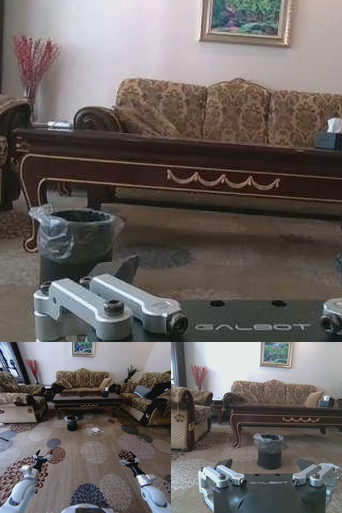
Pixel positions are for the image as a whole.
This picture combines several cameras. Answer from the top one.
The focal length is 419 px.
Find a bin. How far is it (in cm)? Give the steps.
Location: (75, 239)
Edge pixels: (38, 245), (118, 234)
Size in the image = sqrt((118 - 38)^2 + (245 - 234)^2) = 81 px
True size: about 23.1 cm
Distance = focal length * true size / size in the image = 419 * 23.1 / 81 = 119.5 cm
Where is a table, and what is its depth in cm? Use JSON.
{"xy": [223, 177], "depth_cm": 168.7}
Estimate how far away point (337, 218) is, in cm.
291.0
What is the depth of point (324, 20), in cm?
367.6
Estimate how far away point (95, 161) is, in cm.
168.9
